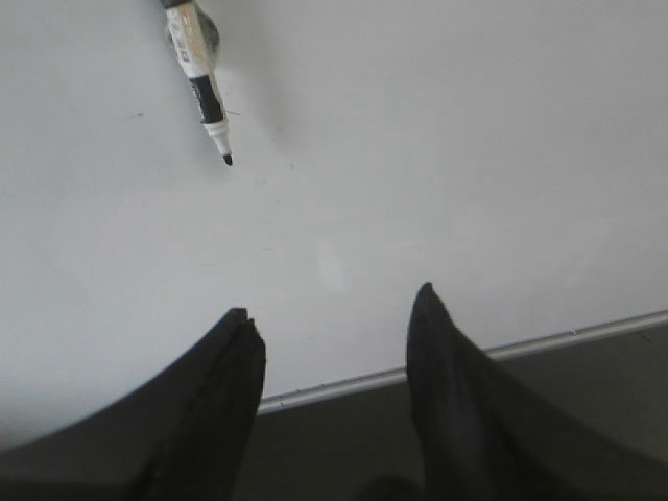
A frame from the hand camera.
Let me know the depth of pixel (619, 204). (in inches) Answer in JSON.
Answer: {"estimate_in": 16}
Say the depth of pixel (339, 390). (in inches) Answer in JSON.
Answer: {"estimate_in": 18}
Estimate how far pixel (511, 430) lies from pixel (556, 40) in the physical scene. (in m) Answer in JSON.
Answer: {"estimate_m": 0.33}
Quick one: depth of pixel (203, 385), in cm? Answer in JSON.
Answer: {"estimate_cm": 8}
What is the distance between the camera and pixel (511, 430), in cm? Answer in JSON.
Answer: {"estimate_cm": 7}
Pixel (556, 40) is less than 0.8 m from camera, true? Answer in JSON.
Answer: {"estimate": true}
